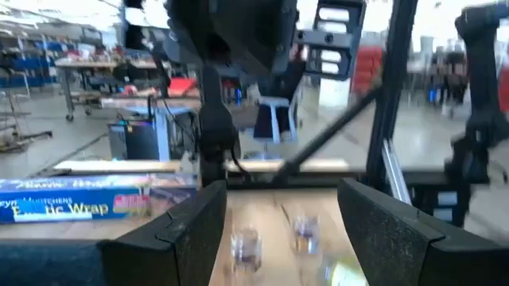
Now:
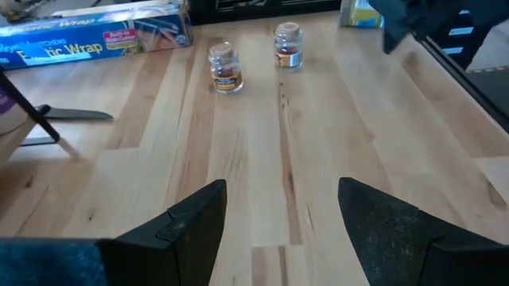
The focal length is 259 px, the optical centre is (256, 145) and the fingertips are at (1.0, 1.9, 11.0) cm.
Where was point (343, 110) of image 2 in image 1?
out of view
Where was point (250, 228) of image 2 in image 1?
out of view
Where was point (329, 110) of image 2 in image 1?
out of view
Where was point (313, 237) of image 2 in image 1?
out of view
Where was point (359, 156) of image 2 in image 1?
out of view
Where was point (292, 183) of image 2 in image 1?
out of view
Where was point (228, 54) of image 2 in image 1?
[253, 241]
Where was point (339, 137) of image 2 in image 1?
out of view
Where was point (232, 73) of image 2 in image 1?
[254, 259]
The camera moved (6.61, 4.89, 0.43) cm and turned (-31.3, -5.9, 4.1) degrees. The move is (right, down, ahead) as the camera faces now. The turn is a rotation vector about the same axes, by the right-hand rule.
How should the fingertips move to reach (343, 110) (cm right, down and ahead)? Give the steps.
Match in image 1: out of view, so can't triangulate
Depth by eye ~ 31.4 cm
Right of the camera ~ 10.7 cm
Down from the camera ~ -4.3 cm
From the fingertips = (right, down, depth) - fingertips = (10.7, -4.3, 31.4) - (1.0, 1.9, 11.0) = (9.7, -6.2, 20.4) cm
Would the fingertips close on that exact spot? no
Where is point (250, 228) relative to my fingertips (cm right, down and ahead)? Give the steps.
Match in image 1: out of view, so can't triangulate
Depth by eye ~ 22.4 cm
Right of the camera = (x - centre x) * depth / focal length = (250 - 256) * 22.4 / 259 = -0.5 cm
Down from the camera = (y - centre y) * depth / focal length = (228 - 145) * 22.4 / 259 = 7.2 cm
From the fingertips = (right, down, depth) - fingertips = (-0.5, 7.2, 22.4) - (1.0, 1.9, 11.0) = (-1.5, 5.3, 11.4) cm
Would the fingertips close on that exact spot? no
